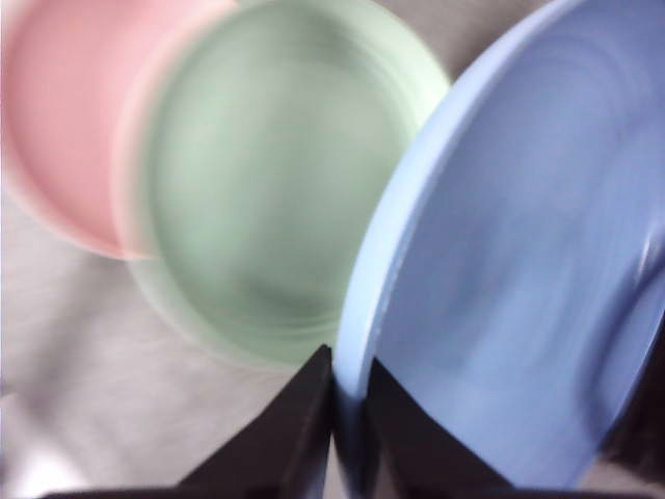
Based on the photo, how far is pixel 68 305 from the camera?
47.2 cm

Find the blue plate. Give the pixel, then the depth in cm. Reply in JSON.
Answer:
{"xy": [520, 261], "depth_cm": 15.9}

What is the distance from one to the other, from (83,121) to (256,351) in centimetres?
21.0

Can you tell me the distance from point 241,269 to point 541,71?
173 mm

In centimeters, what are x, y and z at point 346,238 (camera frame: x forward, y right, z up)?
(28.9, 0.3, 0.6)

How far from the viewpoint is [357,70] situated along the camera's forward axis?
0.256m

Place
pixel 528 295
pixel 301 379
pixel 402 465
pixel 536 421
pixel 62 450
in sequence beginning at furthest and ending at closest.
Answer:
1. pixel 62 450
2. pixel 536 421
3. pixel 528 295
4. pixel 301 379
5. pixel 402 465

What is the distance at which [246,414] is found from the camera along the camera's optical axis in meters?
0.351

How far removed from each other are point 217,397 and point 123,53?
0.262 meters

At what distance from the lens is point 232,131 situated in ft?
0.757

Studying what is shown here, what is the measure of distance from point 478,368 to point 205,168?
0.503 feet

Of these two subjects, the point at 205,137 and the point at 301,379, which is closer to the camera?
the point at 301,379

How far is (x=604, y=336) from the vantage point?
209 mm

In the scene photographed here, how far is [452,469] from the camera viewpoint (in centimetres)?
6.9

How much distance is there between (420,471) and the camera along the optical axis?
0.069 metres

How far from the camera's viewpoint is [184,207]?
0.225 meters

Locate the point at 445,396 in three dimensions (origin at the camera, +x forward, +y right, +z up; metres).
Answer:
(0.153, 0.034, -0.048)
